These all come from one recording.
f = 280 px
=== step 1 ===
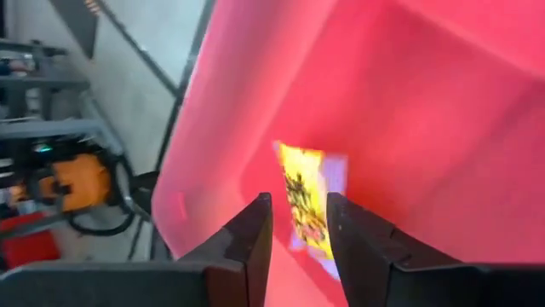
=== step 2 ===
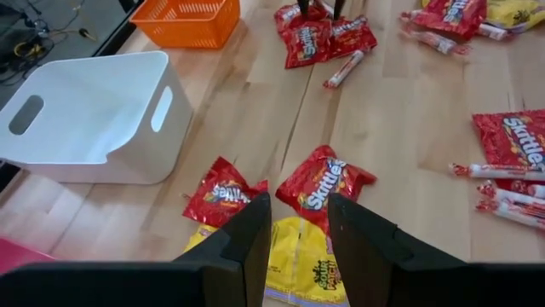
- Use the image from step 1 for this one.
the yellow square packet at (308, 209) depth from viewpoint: 15 centimeters.
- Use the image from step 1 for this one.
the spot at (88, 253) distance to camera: 308 centimeters.
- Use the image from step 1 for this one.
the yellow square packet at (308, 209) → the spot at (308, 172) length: 2 centimeters.
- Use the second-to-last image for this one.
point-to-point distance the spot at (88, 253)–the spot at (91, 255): 9 centimeters.
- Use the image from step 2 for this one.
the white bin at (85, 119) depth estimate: 39 centimeters.
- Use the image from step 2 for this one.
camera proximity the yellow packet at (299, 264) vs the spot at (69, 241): The yellow packet at (299, 264).
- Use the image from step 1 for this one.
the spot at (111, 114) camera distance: 226 centimeters.
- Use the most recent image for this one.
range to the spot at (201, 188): 28 centimeters.
